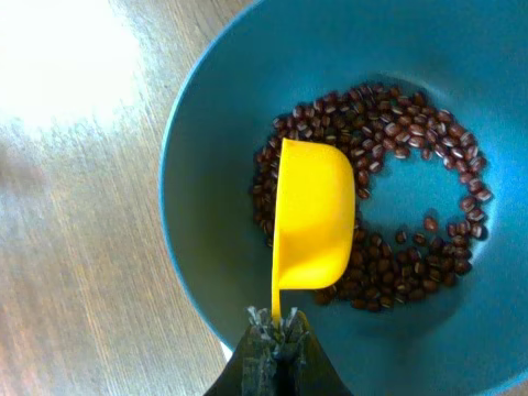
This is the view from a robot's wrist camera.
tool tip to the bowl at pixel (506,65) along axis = 0.093 m
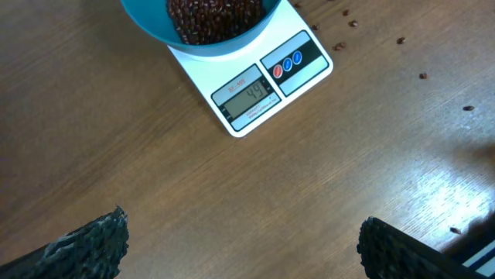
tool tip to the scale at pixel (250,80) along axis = 0.233 m
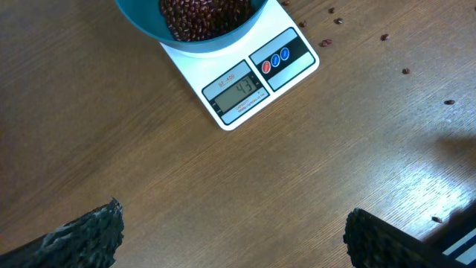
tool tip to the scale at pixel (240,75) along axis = 0.234 m
